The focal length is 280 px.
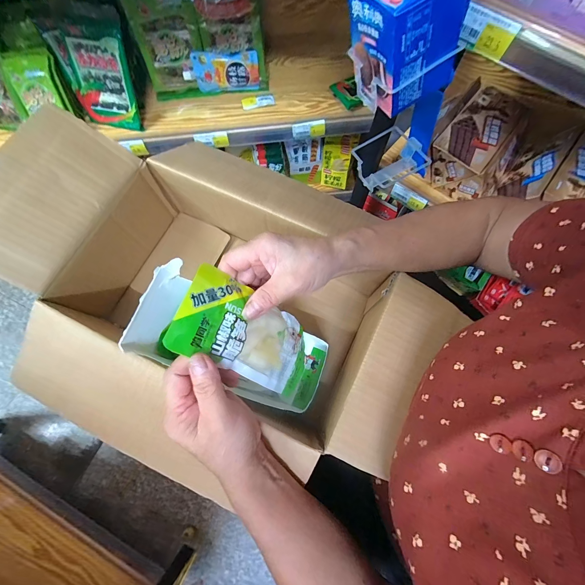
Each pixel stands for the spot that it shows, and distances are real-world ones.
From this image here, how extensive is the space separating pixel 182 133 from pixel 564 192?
778 mm

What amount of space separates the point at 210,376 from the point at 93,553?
0.769 meters

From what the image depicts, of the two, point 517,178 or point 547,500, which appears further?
point 517,178

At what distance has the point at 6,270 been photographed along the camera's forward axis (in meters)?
0.312

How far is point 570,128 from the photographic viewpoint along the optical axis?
56.1 centimetres

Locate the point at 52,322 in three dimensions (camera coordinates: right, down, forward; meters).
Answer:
(-0.272, 0.035, 0.320)

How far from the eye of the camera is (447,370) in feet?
0.832

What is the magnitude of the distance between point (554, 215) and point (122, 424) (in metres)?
0.476

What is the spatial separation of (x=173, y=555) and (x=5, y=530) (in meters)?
0.379

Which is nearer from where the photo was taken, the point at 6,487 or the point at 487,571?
the point at 487,571

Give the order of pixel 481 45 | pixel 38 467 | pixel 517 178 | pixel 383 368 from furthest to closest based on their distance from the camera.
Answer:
pixel 38 467, pixel 517 178, pixel 481 45, pixel 383 368

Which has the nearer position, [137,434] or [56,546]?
[137,434]

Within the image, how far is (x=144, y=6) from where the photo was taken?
1.793 ft

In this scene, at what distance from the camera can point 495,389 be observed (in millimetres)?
212

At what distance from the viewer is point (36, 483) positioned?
704 mm

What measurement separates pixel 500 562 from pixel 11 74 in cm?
100.6

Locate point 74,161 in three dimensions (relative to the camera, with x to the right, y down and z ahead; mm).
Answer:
(-265, -159, 343)

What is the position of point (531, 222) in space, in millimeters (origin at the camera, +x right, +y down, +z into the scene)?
(229, -67, 270)

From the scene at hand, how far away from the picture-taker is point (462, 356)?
0.249 metres

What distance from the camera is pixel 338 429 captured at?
0.282 metres

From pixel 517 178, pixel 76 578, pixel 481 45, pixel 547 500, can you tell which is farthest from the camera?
pixel 76 578

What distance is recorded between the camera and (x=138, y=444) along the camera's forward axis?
1.007 feet

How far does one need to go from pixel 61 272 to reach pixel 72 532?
0.698 metres
